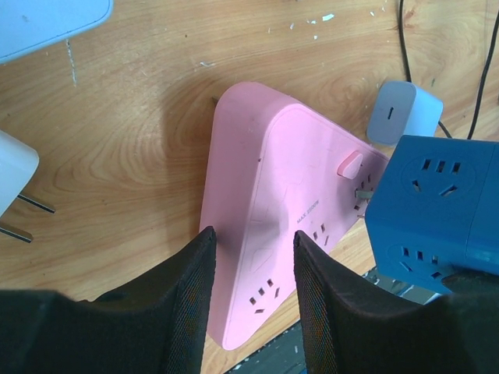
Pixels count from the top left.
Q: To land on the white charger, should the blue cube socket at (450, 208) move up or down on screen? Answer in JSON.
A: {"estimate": "up"}
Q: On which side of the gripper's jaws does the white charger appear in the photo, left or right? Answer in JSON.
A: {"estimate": "right"}
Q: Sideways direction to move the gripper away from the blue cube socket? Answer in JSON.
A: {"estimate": "left"}
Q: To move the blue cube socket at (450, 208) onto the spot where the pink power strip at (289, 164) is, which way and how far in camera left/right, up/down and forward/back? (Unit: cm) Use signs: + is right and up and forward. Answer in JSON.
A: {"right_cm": -7.0, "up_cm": 1.9, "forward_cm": -0.6}
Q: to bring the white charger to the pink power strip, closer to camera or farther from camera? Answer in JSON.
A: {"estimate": "closer"}
